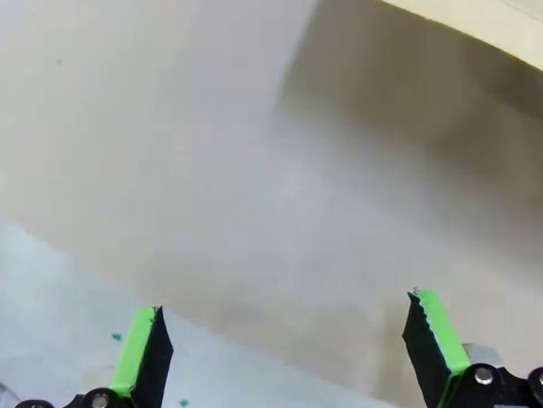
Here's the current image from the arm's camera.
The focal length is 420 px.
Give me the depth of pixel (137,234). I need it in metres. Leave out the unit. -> 0.175
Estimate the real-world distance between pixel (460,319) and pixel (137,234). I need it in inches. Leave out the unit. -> 5.8
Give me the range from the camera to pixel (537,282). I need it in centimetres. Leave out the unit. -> 16.9
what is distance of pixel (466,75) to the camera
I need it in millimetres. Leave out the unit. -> 185
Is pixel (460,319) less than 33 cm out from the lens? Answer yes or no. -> yes
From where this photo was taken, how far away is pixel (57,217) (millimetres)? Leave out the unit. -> 176
